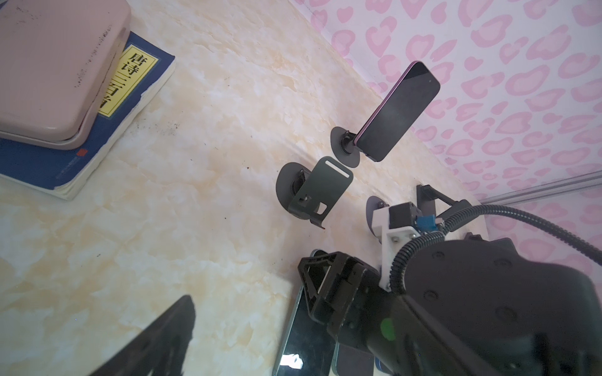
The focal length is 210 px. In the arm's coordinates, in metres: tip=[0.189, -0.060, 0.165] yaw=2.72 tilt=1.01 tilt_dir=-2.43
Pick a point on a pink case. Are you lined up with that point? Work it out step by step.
Pink case: pixel (49, 65)
Where the gripper would land if lowered vertically: (202, 297)
Gap right in the picture ≈ -0.152 m
Gap up in the picture ≈ 0.163 m
Picture right, in the arm's axes = (cos(yaw), sin(yaw)) = (cos(2.72), sin(2.72)) = (-0.912, 0.409)
Picture up, in the arm's axes = (-sin(yaw), cos(yaw)) = (-0.409, -0.912)
Move = gap right * picture right + gap up * picture up = -0.152 * (-0.912, 0.409) + 0.163 * (-0.409, -0.912) = (0.072, -0.211) m
New position = tip + move = (0.189, -0.060) + (0.072, -0.211) = (0.261, -0.271) m
Length of the move = sqrt(0.072^2 + (-0.211)^2) = 0.223 m
Lined up (within 0.02 m)? 0.223 >= 0.02, so no
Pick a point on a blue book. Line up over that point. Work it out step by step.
Blue book: pixel (129, 91)
Where the gripper would land if lowered vertically: (202, 297)
Gap right in the picture ≈ -0.105 m
Gap up in the picture ≈ 0.186 m
Picture right, in the arm's axes = (cos(yaw), sin(yaw)) = (cos(2.72), sin(2.72)) = (-0.912, 0.409)
Picture up, in the arm's axes = (-sin(yaw), cos(yaw)) = (-0.409, -0.912)
Move = gap right * picture right + gap up * picture up = -0.105 * (-0.912, 0.409) + 0.186 * (-0.409, -0.912) = (0.020, -0.213) m
New position = tip + move = (0.189, -0.060) + (0.020, -0.213) = (0.209, -0.273) m
Length of the move = sqrt(0.020^2 + (-0.213)^2) = 0.214 m
Already lined up (within 0.02 m)? 0.214 >= 0.02, so no
